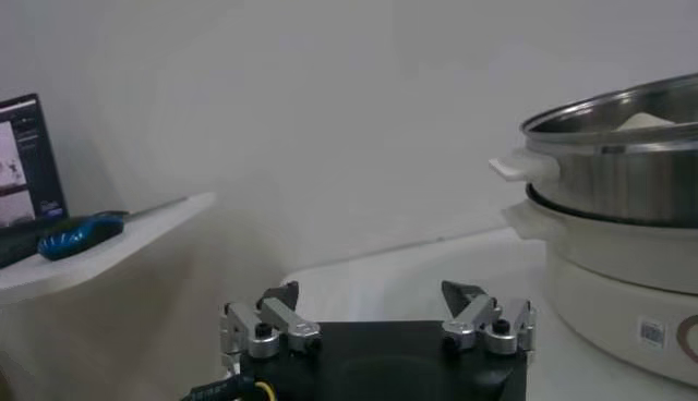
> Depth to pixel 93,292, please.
82.0cm
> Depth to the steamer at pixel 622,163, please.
26.0cm
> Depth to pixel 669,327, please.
27.4cm
